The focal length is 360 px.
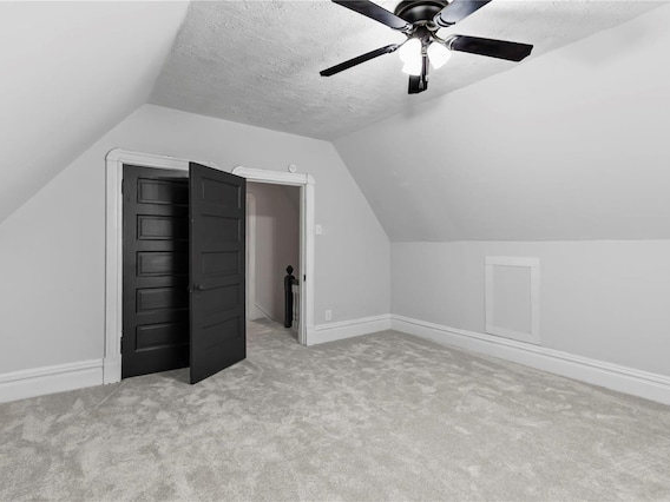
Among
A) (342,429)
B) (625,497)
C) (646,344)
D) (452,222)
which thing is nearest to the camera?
(625,497)

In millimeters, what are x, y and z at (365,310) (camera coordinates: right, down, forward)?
(419, 826, 4974)

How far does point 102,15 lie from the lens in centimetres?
136

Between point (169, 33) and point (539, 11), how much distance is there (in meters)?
2.13

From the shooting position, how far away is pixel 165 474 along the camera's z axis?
1.93 m

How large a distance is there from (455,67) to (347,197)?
2335mm

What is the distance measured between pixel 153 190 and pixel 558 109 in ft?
11.5

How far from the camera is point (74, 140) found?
101 inches

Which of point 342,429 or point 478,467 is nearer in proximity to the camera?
point 478,467

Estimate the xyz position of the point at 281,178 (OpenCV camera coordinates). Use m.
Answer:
(-0.62, -0.85, 4.20)

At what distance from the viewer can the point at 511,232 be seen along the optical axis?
12.4 ft

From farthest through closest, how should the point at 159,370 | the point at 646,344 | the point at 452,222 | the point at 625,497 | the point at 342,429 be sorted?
the point at 452,222, the point at 159,370, the point at 646,344, the point at 342,429, the point at 625,497

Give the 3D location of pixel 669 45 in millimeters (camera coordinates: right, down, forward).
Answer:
(1907, -1173, 2034)

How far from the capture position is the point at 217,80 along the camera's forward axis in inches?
114

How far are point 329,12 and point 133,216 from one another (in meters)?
2.47

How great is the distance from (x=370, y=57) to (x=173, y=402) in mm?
2789

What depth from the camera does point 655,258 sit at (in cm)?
287

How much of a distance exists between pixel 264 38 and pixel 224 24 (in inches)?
10.2

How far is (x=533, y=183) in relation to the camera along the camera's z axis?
3.22 metres

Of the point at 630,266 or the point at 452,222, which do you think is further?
the point at 452,222

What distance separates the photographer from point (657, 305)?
2.85 meters

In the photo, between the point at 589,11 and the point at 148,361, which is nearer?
the point at 589,11

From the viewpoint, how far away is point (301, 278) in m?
4.45
